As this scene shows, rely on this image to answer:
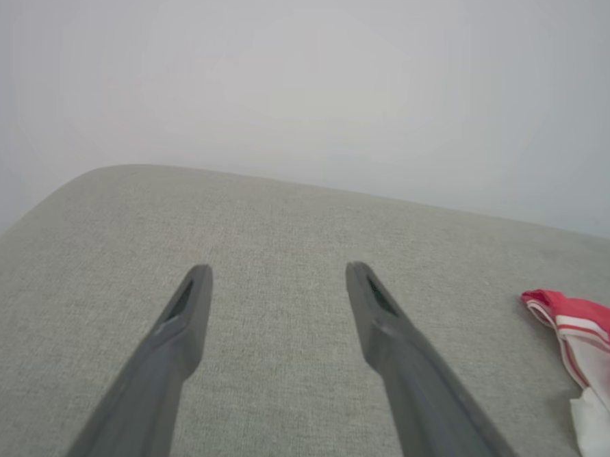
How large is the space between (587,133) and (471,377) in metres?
0.59

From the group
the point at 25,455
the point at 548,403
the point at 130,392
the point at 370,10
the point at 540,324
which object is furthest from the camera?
the point at 370,10

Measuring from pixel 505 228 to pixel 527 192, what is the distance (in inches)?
11.60

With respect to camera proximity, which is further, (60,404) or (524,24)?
(524,24)

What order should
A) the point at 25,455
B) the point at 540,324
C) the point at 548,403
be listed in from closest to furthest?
the point at 25,455, the point at 548,403, the point at 540,324

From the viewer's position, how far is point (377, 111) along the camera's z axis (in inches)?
22.18

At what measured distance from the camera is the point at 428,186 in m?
0.65

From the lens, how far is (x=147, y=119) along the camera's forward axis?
56.2 cm

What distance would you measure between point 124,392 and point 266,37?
537 mm

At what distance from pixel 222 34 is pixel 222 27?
1.0 centimetres

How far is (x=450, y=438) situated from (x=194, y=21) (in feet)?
1.89

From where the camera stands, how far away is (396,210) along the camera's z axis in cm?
41.8

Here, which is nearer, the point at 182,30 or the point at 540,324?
the point at 540,324

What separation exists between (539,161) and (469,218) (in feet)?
0.99

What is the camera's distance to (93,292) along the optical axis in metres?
0.25

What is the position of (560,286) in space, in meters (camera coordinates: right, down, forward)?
(0.245, 0.056, 0.336)

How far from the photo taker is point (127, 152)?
0.60 metres

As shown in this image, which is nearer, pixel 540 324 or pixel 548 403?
pixel 548 403

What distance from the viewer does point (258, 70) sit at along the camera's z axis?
0.52 meters

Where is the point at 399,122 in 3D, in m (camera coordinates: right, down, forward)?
(0.157, -0.180, 0.576)

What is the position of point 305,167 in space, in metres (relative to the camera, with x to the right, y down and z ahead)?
(-0.002, -0.113, 0.615)

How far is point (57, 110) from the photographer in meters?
0.55

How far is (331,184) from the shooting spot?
636 millimetres
